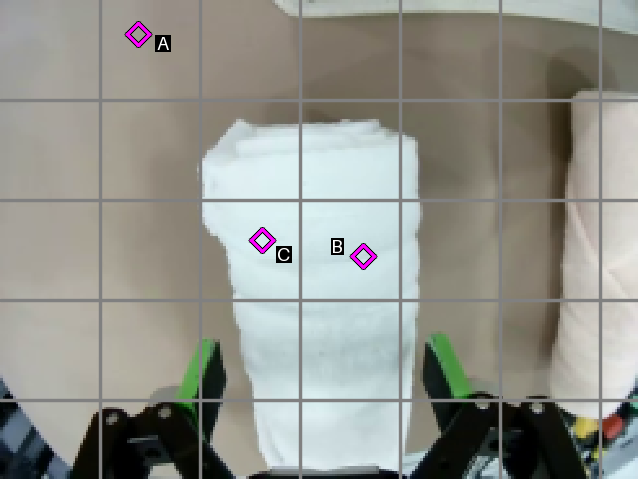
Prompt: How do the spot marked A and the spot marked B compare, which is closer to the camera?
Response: The spot marked B.

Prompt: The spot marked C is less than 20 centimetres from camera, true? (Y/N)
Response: Y.

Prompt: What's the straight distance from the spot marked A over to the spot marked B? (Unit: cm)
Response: 16.1 centimetres.

